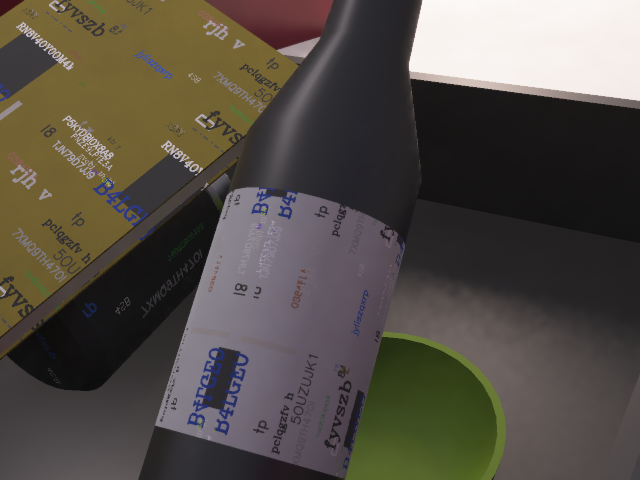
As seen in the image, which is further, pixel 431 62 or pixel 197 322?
pixel 431 62

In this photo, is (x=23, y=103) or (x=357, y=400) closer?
(x=357, y=400)

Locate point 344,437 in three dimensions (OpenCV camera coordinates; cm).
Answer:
(0.7, 5.7, 26.1)

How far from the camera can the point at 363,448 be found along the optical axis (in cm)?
34.6

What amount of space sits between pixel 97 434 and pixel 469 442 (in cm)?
15.5

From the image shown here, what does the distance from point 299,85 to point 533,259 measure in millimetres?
191

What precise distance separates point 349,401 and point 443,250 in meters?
0.194

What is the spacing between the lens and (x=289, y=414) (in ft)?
0.815

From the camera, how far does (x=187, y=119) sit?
1.216 feet

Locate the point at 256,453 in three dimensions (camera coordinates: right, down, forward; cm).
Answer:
(-1.7, 5.8, 24.5)

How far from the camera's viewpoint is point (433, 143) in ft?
1.493

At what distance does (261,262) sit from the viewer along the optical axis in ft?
0.851

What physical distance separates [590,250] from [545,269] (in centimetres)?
2.6

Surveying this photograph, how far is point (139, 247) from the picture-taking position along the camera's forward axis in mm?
379

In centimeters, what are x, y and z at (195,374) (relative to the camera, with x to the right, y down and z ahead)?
(-3.6, 3.9, 25.7)

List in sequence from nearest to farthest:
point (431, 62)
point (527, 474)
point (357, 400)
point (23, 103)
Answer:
point (357, 400)
point (527, 474)
point (23, 103)
point (431, 62)

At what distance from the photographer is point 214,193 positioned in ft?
1.375

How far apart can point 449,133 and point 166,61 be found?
14.5 cm

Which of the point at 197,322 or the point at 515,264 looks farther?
the point at 515,264

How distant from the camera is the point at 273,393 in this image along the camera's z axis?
249 mm

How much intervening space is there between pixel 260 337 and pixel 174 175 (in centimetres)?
12.3

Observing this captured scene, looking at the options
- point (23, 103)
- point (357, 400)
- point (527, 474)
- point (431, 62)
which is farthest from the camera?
point (431, 62)

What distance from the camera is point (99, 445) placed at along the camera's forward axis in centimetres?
37.0
